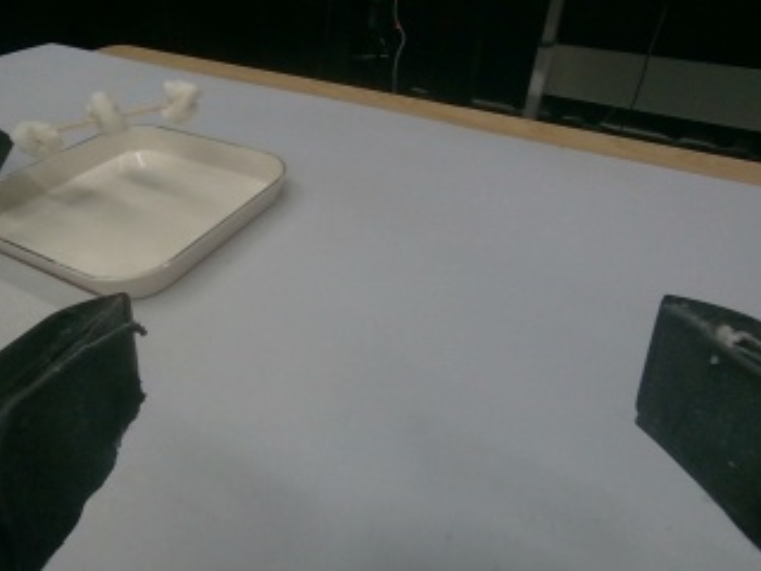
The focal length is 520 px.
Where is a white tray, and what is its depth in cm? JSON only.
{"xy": [112, 215], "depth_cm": 31.2}
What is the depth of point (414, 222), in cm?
30.8
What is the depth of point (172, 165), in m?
0.364
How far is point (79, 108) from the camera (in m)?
0.459
